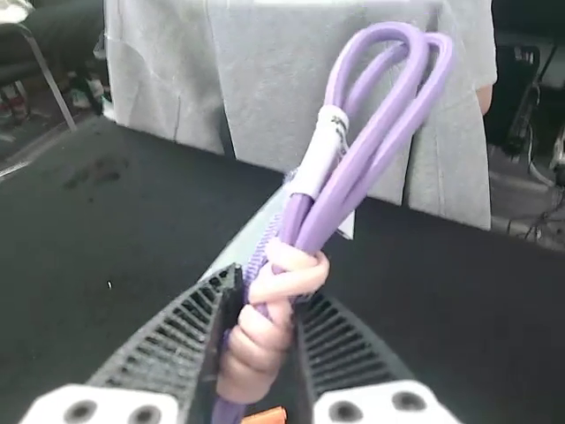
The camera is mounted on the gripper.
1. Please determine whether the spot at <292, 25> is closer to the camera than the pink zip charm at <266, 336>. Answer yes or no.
no
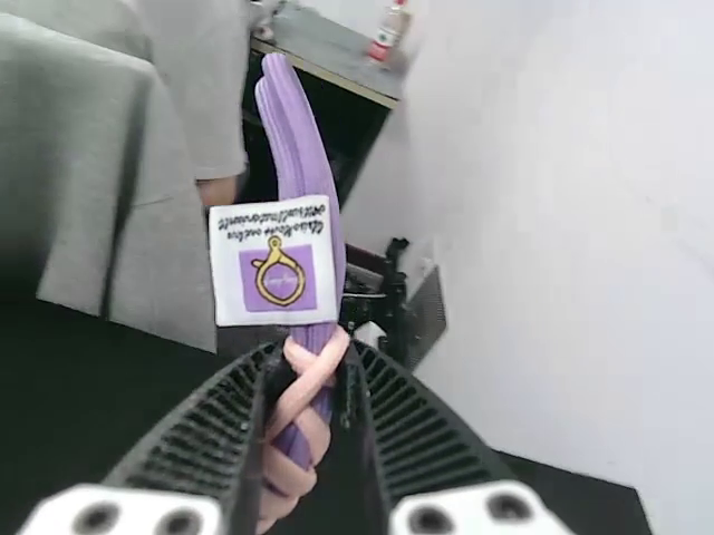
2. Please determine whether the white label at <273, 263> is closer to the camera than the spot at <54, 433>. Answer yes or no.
yes
